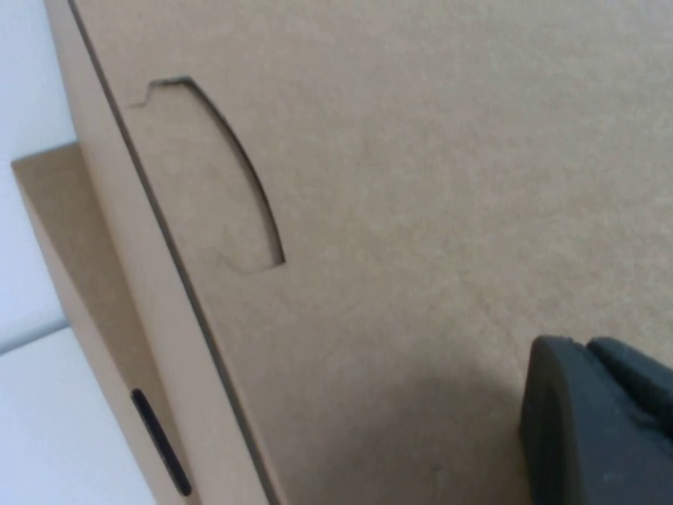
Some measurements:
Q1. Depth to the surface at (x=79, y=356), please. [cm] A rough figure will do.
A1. 42 cm, roughly.

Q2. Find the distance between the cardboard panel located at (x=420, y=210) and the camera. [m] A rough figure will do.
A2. 0.14 m, roughly.

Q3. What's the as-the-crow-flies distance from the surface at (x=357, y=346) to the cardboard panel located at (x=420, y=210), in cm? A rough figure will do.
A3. Just about 4 cm.

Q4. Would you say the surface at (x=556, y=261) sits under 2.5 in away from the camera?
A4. no

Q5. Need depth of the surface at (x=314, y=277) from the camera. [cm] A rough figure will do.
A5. Somewhere near 13 cm.

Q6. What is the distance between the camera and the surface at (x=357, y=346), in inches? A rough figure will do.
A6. Approximately 5 in.

